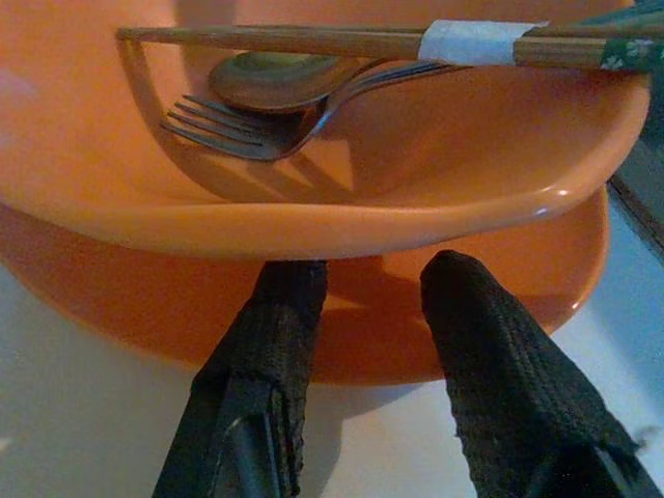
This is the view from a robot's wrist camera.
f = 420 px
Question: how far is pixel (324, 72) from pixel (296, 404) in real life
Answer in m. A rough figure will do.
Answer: 0.10 meters

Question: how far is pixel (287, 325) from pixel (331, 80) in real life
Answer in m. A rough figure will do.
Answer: 0.08 meters

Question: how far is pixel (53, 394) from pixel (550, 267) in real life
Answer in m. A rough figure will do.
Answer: 0.13 meters

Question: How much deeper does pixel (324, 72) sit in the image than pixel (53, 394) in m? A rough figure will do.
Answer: 0.02 meters

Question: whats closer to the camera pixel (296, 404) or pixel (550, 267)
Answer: pixel (296, 404)

